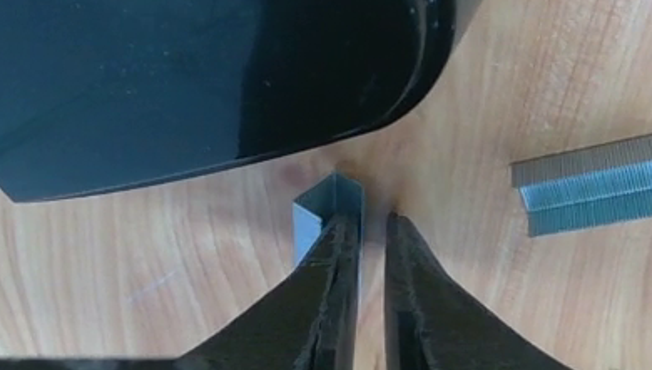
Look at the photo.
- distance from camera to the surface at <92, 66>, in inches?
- 3 inches
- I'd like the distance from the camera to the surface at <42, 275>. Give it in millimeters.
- 187 millimeters
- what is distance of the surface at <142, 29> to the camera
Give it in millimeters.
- 64 millimeters
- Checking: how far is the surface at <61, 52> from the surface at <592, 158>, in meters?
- 0.09 meters
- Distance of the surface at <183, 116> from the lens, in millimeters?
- 69 millimeters
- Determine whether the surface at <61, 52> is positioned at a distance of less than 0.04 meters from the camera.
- no
